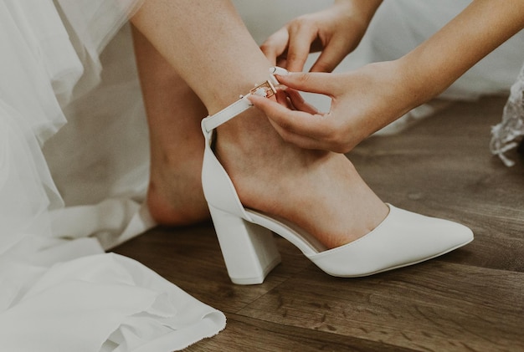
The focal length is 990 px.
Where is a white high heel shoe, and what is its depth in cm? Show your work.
Location: (340, 260)
Opposite edges: (204, 195), (468, 242)
Apparent span = √((468 − 204)² + (242 − 195)²) = 268 px
Actual span ≈ 23.5 cm
Depth = focal length × actual span / apparent span = 990 × 23.5 / 268 = 86.8 cm
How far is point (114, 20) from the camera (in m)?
0.89
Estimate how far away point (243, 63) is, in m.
0.86
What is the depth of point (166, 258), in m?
1.01
